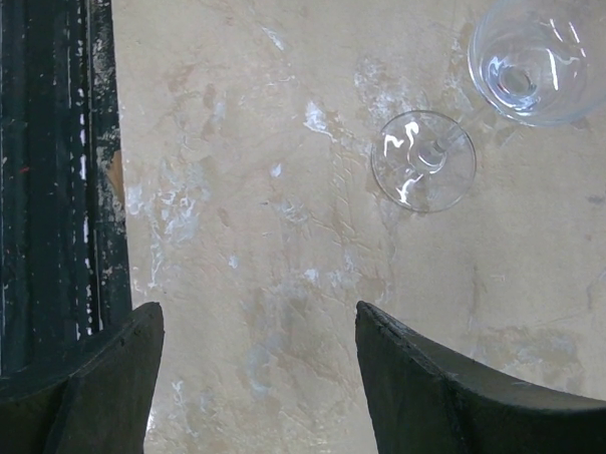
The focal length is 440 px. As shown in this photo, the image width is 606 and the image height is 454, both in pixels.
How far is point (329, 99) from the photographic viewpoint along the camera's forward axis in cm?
32.1

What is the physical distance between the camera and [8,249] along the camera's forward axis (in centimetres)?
28.3

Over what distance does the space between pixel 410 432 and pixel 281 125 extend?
0.25 meters

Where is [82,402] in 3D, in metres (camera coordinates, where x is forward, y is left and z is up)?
(0.076, 0.041, -0.032)

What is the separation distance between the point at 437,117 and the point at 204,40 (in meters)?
0.18

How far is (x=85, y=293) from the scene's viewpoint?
285 mm

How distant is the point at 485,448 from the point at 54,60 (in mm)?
360

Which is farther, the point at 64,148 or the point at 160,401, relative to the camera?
the point at 64,148

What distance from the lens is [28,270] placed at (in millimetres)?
283

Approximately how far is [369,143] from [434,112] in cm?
5.4

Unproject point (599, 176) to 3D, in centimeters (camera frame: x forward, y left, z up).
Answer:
(32.9, -21.1, 3.6)

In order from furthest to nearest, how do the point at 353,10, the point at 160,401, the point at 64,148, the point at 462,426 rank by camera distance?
1. the point at 353,10
2. the point at 64,148
3. the point at 160,401
4. the point at 462,426

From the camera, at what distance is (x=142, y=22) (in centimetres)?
31.8

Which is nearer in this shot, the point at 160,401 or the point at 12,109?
the point at 160,401

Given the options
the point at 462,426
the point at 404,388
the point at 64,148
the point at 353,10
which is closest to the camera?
the point at 462,426

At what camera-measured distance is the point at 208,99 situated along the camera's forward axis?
1.026 feet

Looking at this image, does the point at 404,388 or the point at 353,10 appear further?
the point at 353,10

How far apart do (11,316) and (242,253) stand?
0.16 m

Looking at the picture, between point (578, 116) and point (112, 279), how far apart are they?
0.35 m

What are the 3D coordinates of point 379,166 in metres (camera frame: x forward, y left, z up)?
(0.315, -0.053, 0.042)

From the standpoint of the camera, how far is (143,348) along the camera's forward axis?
11.6 centimetres

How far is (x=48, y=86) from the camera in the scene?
30.6 centimetres

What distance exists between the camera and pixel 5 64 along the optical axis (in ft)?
1.00
